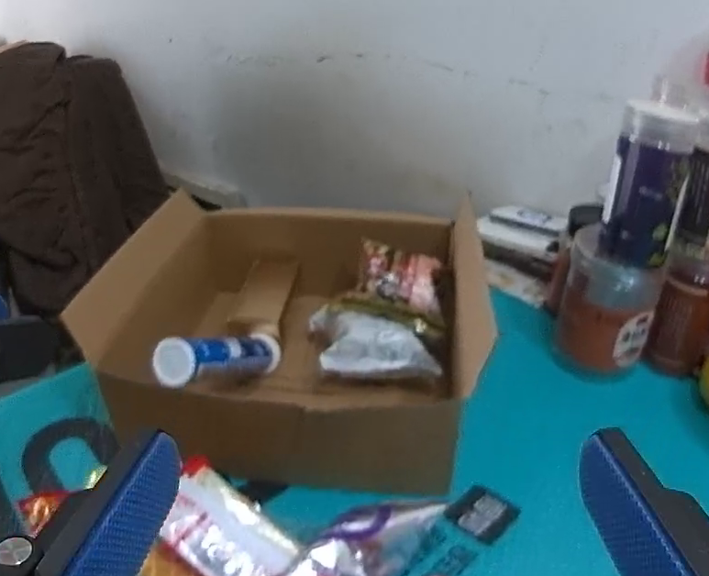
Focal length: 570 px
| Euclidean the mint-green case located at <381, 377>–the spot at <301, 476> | no mint-green case visible |
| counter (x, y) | <621, 408> |
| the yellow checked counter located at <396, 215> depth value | yellow checked counter not found |
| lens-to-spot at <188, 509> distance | 28.6 cm |
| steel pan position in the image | steel pan not found |
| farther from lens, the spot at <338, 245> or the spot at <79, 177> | the spot at <79, 177> |
